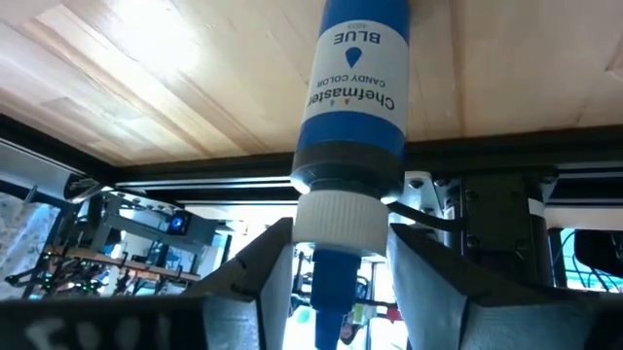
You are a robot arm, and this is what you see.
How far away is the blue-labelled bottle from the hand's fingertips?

2.6cm.

